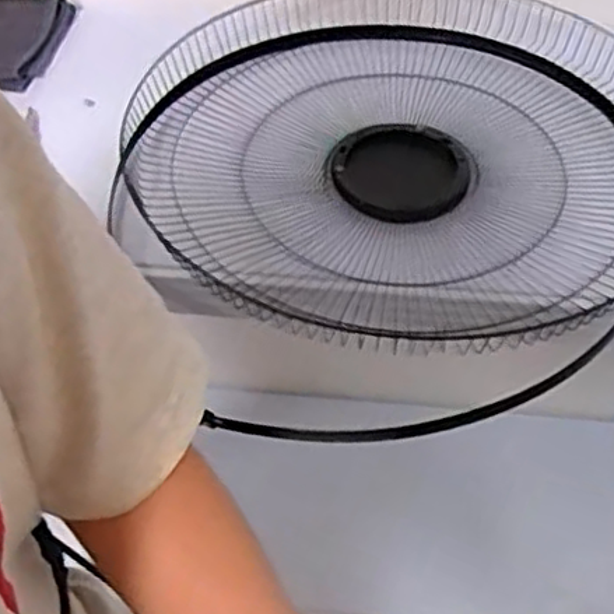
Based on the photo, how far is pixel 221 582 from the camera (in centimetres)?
40.4

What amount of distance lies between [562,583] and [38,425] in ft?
4.024

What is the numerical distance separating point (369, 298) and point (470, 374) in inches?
16.01

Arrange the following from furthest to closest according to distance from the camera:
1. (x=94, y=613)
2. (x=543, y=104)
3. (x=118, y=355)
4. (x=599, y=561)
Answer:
(x=599, y=561) > (x=543, y=104) > (x=94, y=613) > (x=118, y=355)

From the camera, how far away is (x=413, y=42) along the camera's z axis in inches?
36.64

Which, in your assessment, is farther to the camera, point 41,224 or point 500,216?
point 500,216

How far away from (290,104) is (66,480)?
0.543 meters

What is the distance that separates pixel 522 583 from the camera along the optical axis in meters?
1.382

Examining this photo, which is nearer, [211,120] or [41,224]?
[41,224]

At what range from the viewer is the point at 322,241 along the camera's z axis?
725 millimetres

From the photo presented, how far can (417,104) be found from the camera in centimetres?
86.8

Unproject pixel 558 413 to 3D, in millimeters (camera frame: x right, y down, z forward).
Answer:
(475, 200, 1570)

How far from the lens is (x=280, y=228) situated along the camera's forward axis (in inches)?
28.70

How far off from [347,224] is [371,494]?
83.0 centimetres

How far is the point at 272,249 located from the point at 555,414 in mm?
1020

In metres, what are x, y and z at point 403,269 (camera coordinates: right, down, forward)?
(0.081, -0.032, 0.697)

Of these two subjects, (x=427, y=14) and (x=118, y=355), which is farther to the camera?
(x=427, y=14)

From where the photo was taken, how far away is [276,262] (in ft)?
2.327

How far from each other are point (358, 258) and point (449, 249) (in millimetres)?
79

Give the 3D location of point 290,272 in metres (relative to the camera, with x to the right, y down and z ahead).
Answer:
(-0.014, -0.030, 0.705)

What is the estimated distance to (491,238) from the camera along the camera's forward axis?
0.715 m

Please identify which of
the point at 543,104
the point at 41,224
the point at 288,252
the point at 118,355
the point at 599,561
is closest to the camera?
the point at 41,224

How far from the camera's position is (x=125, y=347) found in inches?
14.98
